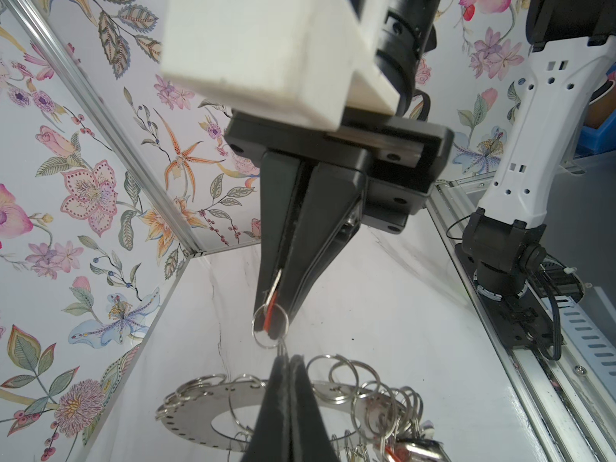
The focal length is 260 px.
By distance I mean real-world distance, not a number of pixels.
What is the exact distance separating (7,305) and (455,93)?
961mm

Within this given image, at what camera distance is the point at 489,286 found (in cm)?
44.0

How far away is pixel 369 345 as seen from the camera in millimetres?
459

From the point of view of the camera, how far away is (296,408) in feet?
0.230

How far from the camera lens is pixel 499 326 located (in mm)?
416

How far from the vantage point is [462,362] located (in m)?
0.403

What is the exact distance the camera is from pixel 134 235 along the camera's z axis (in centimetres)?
69.5

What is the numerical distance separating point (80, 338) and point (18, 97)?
486 mm

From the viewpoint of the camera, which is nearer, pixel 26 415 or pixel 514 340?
pixel 514 340

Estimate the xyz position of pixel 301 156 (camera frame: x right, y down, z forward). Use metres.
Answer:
(-0.003, -0.030, 0.112)

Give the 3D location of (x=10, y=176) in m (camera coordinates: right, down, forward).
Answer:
(-0.573, -0.098, 0.453)

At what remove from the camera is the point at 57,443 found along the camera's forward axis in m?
0.462

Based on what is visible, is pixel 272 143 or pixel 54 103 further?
pixel 54 103

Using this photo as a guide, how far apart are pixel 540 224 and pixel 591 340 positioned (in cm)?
16.2

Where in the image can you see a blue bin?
[603,135]

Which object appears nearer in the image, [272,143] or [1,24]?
[272,143]

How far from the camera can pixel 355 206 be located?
0.117 meters

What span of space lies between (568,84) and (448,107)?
318 mm
